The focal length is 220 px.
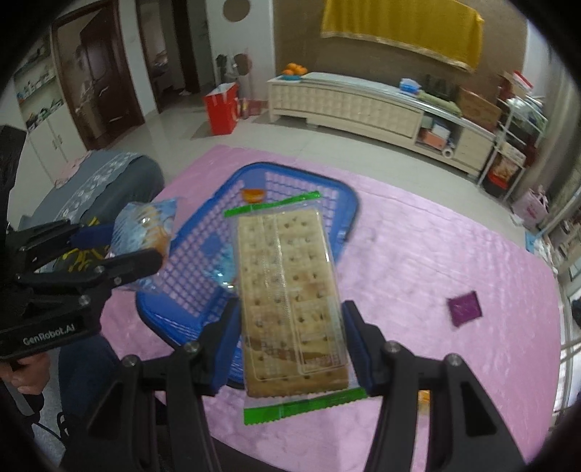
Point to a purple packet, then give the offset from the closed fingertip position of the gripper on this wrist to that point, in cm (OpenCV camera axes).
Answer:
(464, 309), offset (30.0, 7.2, 15.8)

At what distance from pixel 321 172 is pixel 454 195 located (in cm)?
117.2

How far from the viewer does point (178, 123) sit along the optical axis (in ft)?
6.012

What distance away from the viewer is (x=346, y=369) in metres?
0.094

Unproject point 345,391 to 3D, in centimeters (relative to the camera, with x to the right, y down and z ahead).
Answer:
(2.7, 7.2, 9.2)

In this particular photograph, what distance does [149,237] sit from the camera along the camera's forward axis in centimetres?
12.4

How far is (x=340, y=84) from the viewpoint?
1171mm

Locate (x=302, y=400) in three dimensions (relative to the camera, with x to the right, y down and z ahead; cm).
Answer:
(0.5, 7.6, 9.0)

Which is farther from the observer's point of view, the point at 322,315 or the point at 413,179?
the point at 413,179

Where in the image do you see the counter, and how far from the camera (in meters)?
(435,261), 0.353 meters

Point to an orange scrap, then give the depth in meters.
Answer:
(423, 398), 0.204 meters

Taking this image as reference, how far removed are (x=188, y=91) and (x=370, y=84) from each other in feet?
9.821

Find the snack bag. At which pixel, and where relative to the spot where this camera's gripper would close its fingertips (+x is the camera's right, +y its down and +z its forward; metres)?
(145, 229), offset (-0.098, -0.048, -0.004)

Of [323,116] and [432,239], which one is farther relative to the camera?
[323,116]

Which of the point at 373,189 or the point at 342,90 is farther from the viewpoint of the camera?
the point at 342,90

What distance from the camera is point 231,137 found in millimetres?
1507

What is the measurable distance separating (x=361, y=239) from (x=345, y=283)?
0.096 meters

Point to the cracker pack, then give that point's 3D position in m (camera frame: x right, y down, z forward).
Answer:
[287, 291], at (-0.002, 0.023, 0.114)

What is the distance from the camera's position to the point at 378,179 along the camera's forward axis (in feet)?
3.851

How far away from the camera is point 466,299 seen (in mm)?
297

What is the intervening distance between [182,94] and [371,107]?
3.110 m

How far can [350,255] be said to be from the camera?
366 millimetres
